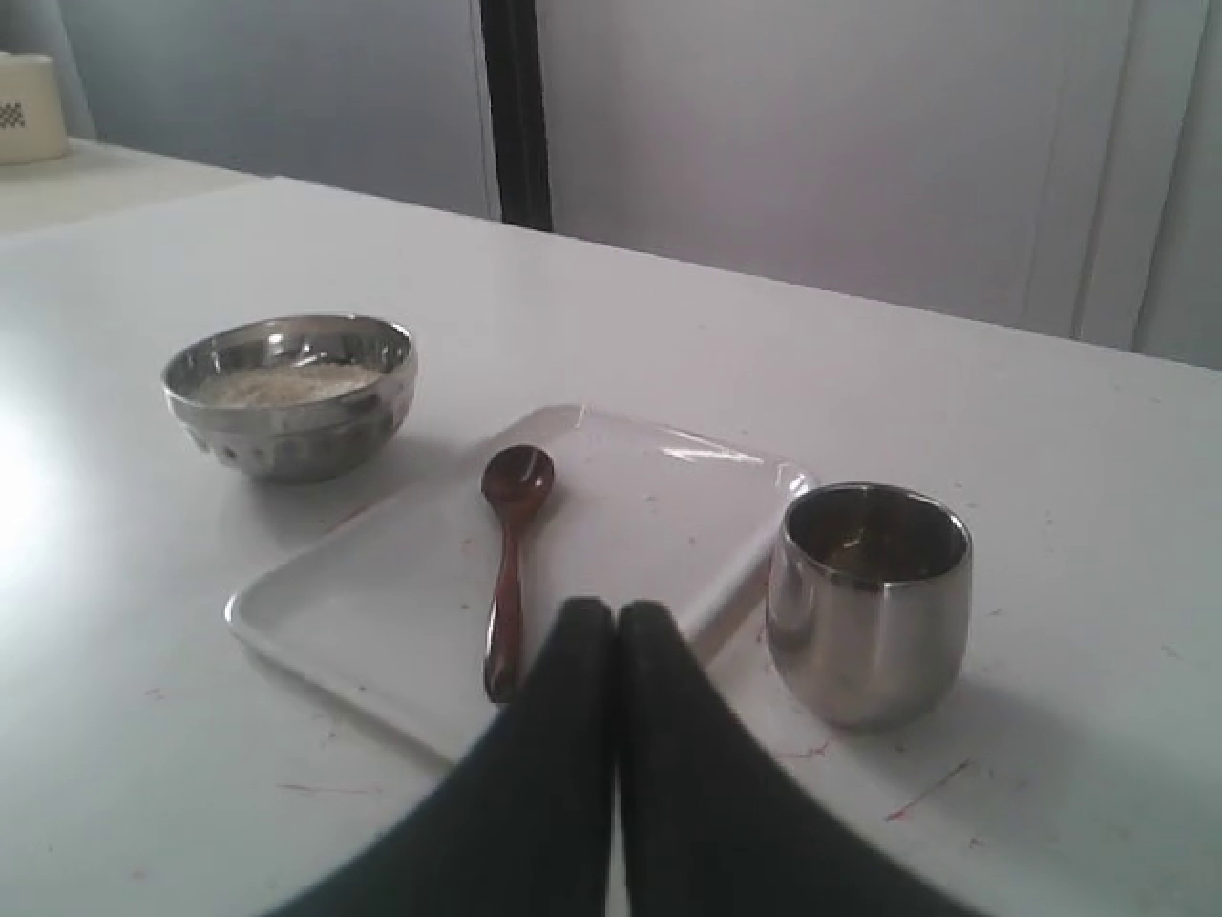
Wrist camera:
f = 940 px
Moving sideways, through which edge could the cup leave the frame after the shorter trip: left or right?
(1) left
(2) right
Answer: 2
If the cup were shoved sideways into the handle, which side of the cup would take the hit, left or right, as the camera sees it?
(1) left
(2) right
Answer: 1
